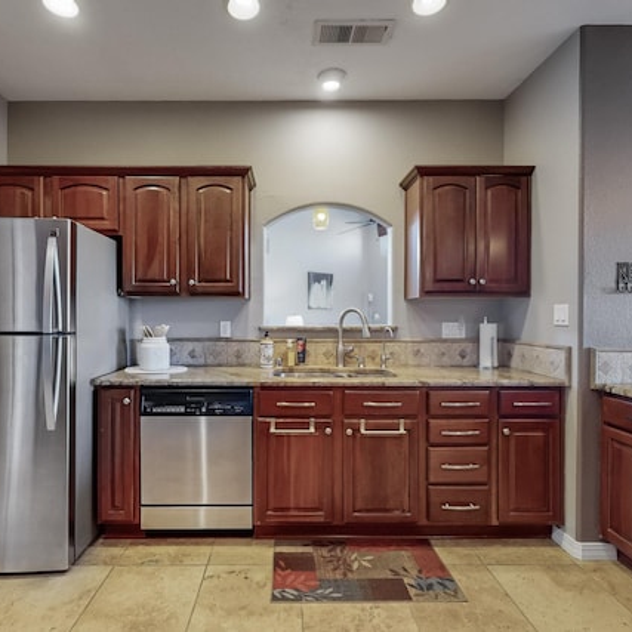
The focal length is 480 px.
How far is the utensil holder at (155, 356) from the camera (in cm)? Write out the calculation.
Edge pixels: (152, 337), (152, 371)
Actual size ~ 21.7 cm
Size in the image = 371 - 337 = 34 px
Distance from the camera = focal length * actual size / size in the image = 480 * 21.7 / 34 = 306.4 cm
